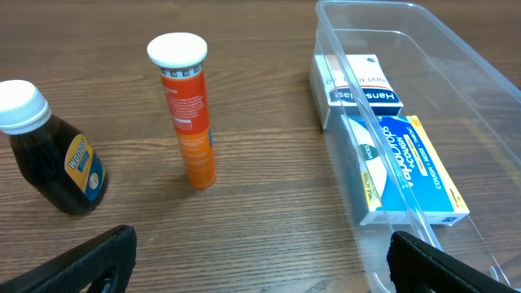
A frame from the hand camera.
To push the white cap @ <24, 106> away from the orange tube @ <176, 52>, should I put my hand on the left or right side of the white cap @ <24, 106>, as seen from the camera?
right
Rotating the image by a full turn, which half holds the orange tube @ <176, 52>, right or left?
left
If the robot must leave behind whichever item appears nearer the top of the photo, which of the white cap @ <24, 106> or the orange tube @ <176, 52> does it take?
the white cap
